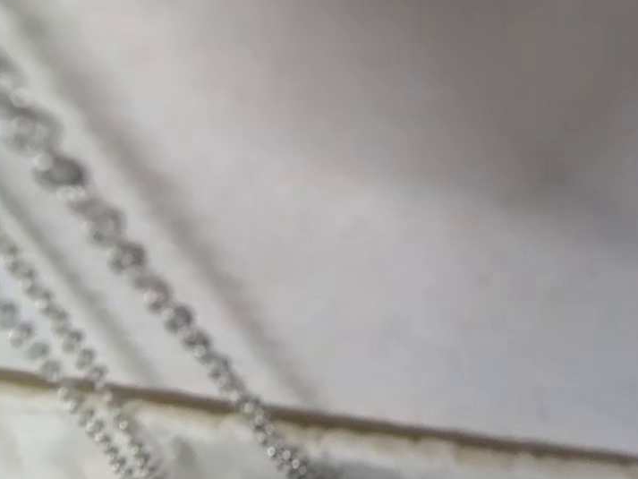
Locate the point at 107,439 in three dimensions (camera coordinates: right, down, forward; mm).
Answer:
(-32, 28, 94)

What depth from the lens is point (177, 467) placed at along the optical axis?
9.8 cm

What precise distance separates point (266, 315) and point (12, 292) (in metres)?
0.032

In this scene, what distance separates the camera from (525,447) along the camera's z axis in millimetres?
79

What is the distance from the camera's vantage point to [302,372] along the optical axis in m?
0.076

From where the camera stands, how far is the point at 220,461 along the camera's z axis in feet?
0.305

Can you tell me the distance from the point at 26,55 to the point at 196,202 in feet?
0.062

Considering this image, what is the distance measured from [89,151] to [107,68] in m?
0.010

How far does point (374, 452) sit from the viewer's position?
8.2cm

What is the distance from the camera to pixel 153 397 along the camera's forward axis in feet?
0.290

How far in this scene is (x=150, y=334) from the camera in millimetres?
76

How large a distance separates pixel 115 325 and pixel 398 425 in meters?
0.039

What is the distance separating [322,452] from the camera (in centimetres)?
8.4

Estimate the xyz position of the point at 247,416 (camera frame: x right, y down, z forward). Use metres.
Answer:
(-0.009, 0.022, 0.084)

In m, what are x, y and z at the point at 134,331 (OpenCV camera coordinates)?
(-0.023, 0.010, 0.076)

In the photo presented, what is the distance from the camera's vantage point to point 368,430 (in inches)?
3.31

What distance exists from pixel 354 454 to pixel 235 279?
3.2cm
